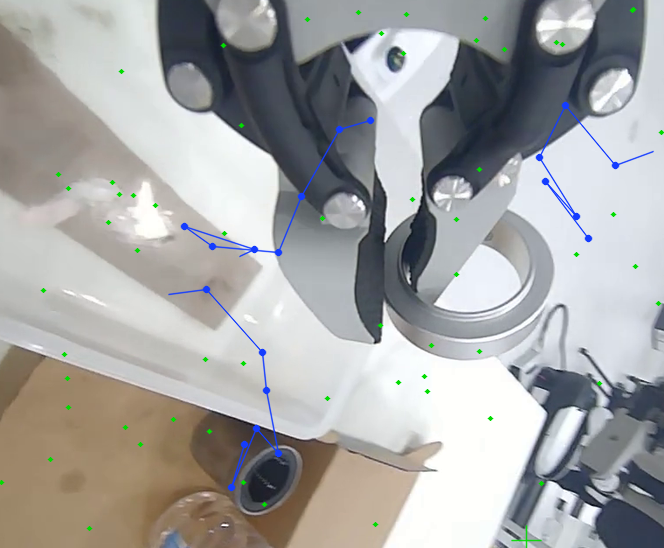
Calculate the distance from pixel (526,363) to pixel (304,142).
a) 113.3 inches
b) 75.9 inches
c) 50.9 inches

a

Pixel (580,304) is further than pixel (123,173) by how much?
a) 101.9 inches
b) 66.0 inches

a

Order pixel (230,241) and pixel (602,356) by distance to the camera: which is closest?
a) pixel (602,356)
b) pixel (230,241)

b

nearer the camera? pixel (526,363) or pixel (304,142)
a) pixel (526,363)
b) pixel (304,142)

b

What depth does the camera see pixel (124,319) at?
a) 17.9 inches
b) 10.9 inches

b

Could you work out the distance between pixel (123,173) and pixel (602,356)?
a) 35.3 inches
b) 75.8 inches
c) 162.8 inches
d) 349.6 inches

c

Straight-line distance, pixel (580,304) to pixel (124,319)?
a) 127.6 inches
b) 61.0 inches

a

